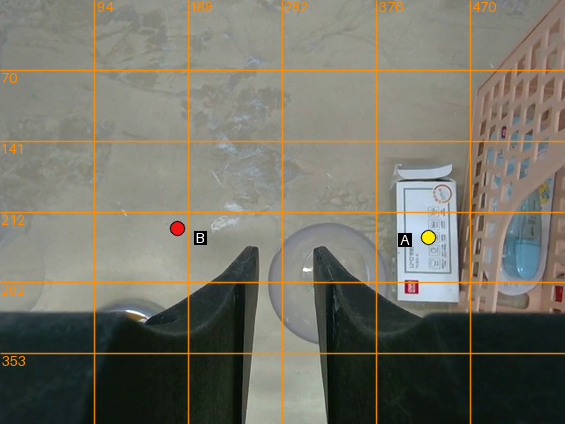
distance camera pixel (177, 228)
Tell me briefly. Pixel (177, 228) is at a depth of 38.3 cm.
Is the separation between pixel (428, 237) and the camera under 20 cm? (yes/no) No
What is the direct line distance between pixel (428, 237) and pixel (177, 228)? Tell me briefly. Measured point to point, pixel (428, 237) and pixel (177, 228) are 25.8 cm apart.
